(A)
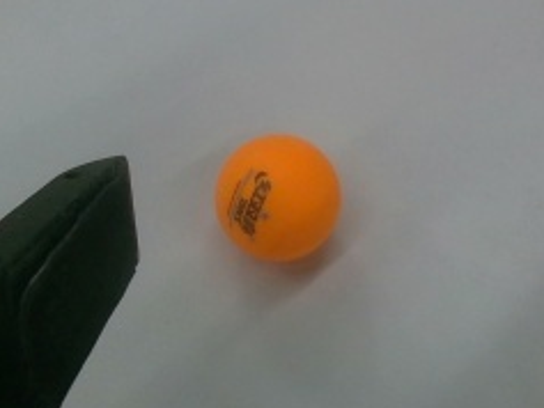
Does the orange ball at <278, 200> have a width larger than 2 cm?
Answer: yep
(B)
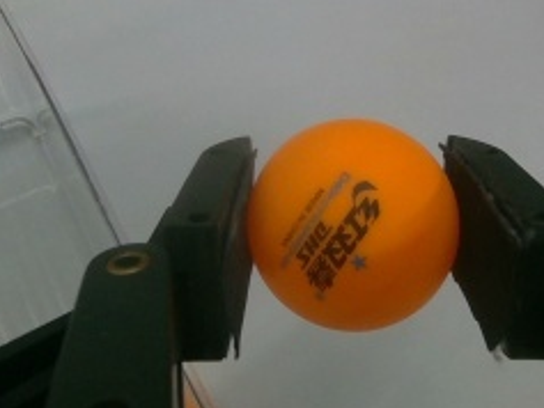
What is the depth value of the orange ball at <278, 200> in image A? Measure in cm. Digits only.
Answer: 14.2
